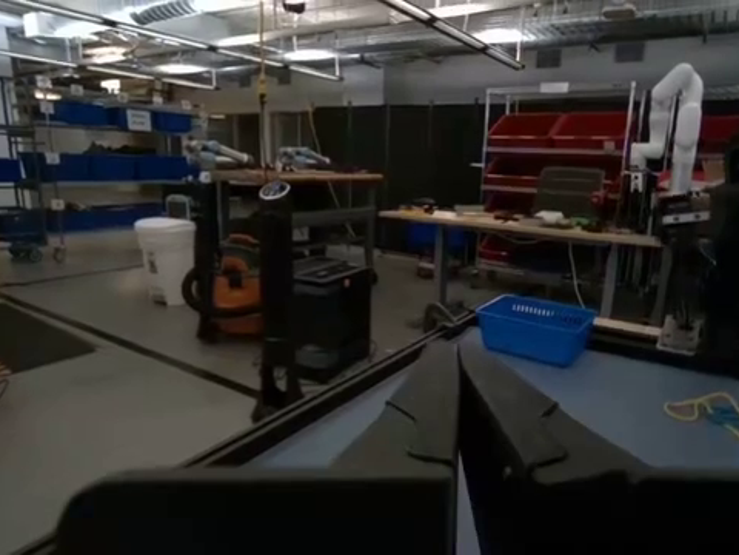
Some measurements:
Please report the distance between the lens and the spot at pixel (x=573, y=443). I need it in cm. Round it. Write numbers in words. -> six centimetres
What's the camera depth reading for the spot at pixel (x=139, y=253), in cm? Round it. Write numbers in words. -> five hundred fifty-four centimetres
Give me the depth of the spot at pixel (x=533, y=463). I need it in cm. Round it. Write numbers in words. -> six centimetres
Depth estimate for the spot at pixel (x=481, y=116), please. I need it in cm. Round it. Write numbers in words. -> four hundred ten centimetres
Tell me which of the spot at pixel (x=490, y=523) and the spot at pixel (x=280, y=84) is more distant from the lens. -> the spot at pixel (x=280, y=84)
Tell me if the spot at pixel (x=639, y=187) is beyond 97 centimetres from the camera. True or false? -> true
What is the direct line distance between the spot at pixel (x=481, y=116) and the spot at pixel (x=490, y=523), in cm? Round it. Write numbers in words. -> four hundred thirty-six centimetres
